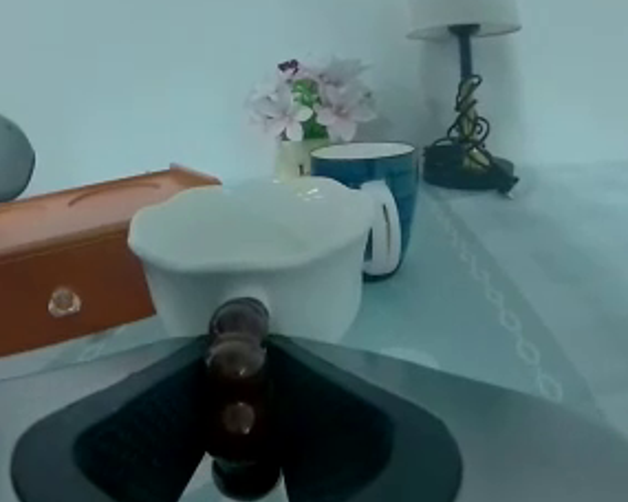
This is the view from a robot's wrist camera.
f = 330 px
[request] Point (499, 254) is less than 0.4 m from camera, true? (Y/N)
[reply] Y.
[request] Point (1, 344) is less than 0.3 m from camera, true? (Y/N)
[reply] Y.
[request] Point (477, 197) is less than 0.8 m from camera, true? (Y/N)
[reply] Y.
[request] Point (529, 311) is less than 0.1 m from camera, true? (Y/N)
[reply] N.
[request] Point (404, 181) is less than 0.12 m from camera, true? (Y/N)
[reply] N.
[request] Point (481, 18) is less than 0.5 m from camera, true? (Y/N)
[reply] Y.
